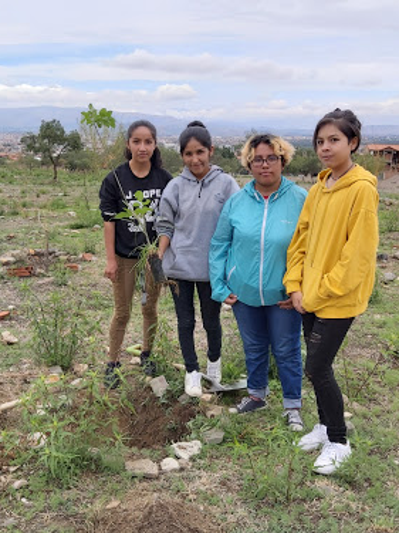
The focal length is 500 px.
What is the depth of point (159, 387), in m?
3.64
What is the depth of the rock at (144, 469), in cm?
284.8
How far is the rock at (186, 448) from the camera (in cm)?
304.5
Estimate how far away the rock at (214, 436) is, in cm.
315.0
